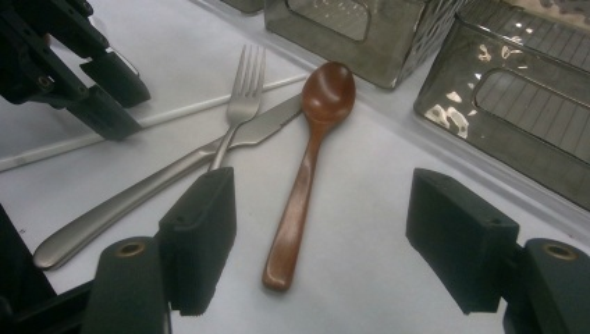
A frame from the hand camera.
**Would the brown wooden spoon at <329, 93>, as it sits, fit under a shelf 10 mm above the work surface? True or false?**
false

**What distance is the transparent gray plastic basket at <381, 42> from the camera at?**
The transparent gray plastic basket at <381, 42> lies at roughly 228 mm from the camera.

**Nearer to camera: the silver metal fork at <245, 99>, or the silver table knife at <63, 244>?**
Checking the silver metal fork at <245, 99> against the silver table knife at <63, 244>, the one with less depth is the silver table knife.

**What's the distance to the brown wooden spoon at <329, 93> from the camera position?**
The distance from the camera to the brown wooden spoon at <329, 93> is 225 mm.

